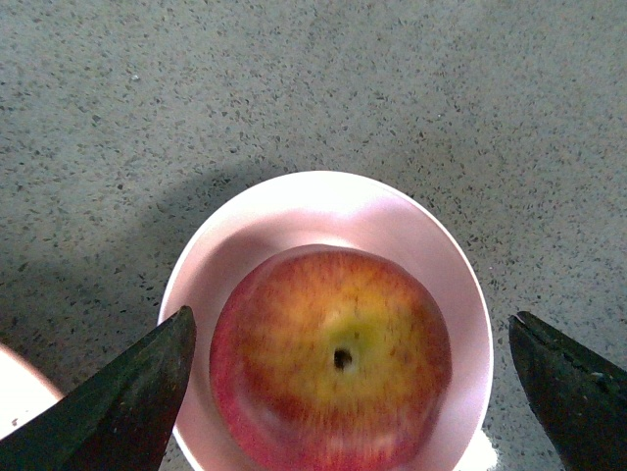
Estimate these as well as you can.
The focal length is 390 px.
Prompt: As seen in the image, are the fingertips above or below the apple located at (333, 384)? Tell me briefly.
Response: The fingertips appear above the apple located at (333, 384) in the image.

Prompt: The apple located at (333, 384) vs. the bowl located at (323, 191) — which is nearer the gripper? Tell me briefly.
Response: The apple sits closer.

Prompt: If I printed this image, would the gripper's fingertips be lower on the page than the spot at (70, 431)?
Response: No.

